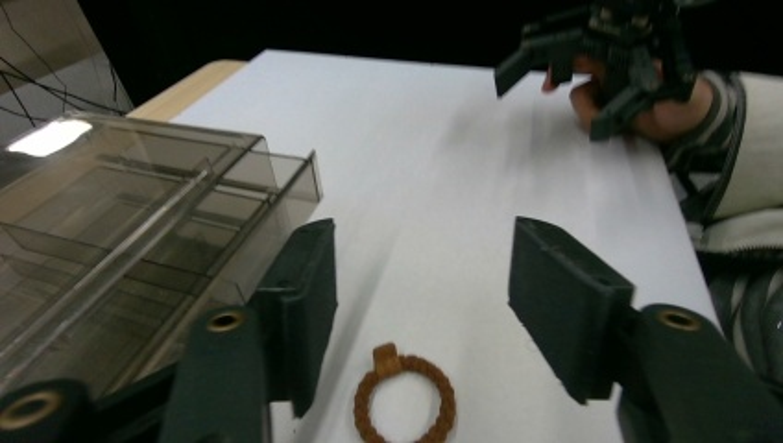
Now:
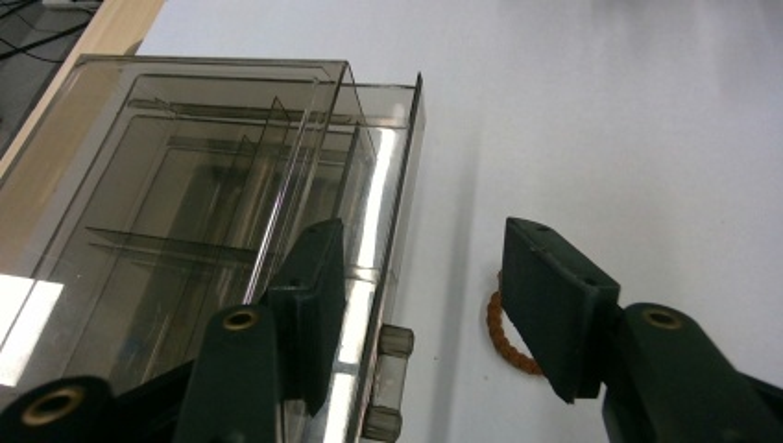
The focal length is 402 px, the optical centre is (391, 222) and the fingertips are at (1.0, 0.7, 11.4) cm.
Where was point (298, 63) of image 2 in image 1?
[226, 133]
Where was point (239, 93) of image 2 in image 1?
[178, 152]
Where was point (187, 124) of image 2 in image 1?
[132, 177]
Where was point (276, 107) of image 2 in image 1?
[199, 168]
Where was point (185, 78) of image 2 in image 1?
[144, 135]
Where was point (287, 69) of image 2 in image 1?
[216, 136]
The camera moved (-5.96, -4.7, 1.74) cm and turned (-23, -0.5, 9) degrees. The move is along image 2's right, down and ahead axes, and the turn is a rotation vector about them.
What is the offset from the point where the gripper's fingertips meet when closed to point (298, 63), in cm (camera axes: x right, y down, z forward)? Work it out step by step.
In image 1: (226, 133)
Lens distortion: small
Without the rotation = (226, 133) rotated by (23, 0.5, -9) degrees = (173, -28)
Parallax in x = 173 − 298 = -125 px
Pixels from centre = 173 − 391 = -218 px
Depth = (focal length × move right − pixels from centre × move ahead) / parallax = (402 × (-5.96) − (-218) × 1.74) / (-125) = (-2395.92 − (-379.32)) / (-125) = -2016.6 / (-125) = 16.1 cm
Right of the camera = (x − centre x) × depth / focal length = (298 − 391) × 16.1 / 402 = -3.7 cm
Down from the camera = (y − centre y) × depth / focal length = (63 − 222) × 16.1 / 402 = -6.4 cm
Offset = (right, down, depth) − fingertips = (-3.7, -6.4, 16.1) − (1.0, 0.7, 11.4) = (-4.7, -7.1, 4.7) cm
Between the fingers? no
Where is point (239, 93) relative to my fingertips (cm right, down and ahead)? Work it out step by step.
In image 1: (178, 152)
Lens distortion: small
Without the rotation = (178, 152) rotated by (23, 0.5, -9) degrees = (128, 7)
Parallax in x = 128 − 239 = -111 px
Pixels from centre = 128 − 391 = -263 px
Depth = (focal length × move right − pixels from centre × move ahead) / parallax = (402 × (-5.96) − (-263) × 1.74) / (-111) = (-2395.92 − (-457.62)) / (-111) = -1938.3 / (-111) = 17.5 cm
Right of the camera = (x − centre x) × depth / focal length = (239 − 391) × 17.5 / 402 = -6.6 cm
Down from the camera = (y − centre y) × depth / focal length = (93 − 222) × 17.5 / 402 = -5.6 cm
Offset = (right, down, depth) − fingertips = (-6.6, -5.6, 17.5) − (1.0, 0.7, 11.4) = (-7.6, -6.3, 6.1) cm
Between the fingers? no
